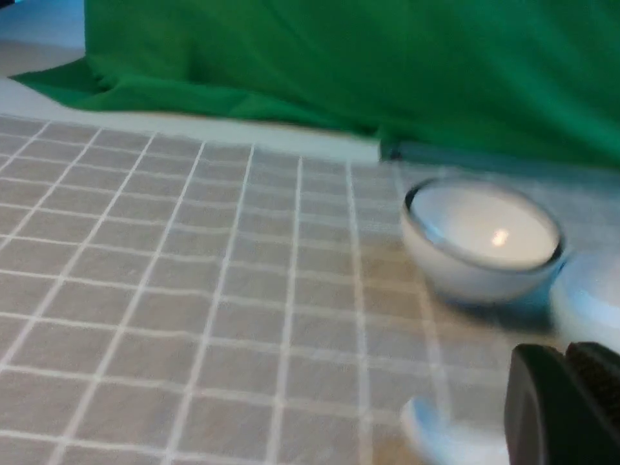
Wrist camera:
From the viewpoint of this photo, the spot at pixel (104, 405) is 292mm away.
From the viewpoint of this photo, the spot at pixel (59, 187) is 466mm away.
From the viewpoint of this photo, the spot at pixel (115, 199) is 463mm away.
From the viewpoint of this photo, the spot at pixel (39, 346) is 319mm away.
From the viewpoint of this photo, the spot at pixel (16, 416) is 278mm away.
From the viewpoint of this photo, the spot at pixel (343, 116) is 625mm away.
